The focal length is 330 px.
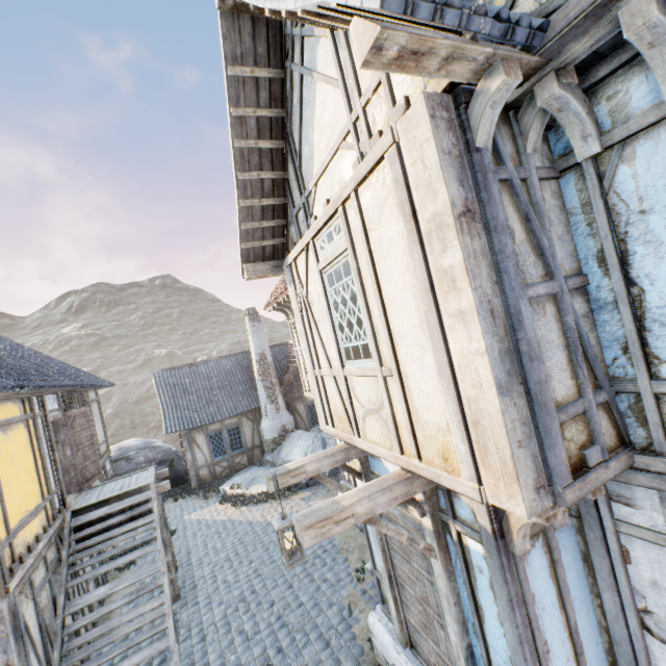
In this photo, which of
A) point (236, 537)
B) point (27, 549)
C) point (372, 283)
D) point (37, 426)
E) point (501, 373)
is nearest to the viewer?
point (501, 373)

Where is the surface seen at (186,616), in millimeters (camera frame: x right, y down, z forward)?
(-3415, 6623, 7777)

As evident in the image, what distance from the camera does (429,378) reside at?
2.88 meters

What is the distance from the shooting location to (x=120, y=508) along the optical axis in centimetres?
776

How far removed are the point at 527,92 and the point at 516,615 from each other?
4.11 m

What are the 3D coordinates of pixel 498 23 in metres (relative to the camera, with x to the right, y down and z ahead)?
(0.95, -1.77, 1.91)

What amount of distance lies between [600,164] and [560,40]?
2.97 feet

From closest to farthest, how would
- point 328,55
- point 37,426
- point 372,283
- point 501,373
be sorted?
point 501,373
point 372,283
point 328,55
point 37,426

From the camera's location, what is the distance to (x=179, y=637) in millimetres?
7203

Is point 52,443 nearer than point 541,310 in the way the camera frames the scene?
No

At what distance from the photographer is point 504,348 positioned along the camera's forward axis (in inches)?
91.4

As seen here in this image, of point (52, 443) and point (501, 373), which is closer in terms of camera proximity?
point (501, 373)

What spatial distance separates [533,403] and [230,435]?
54.5ft

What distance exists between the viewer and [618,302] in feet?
8.18

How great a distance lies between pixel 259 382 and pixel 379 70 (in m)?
16.0

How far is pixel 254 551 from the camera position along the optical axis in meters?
9.80

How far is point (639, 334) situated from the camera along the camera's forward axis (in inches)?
96.0

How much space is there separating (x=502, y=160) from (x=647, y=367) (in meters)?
1.85

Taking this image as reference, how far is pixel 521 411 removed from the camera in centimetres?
232

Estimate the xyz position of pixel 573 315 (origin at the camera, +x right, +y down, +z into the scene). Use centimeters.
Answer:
(183, -13, 254)

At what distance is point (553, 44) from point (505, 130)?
20.7 inches

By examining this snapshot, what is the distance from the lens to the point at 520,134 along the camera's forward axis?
2531 mm

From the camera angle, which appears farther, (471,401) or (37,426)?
(37,426)
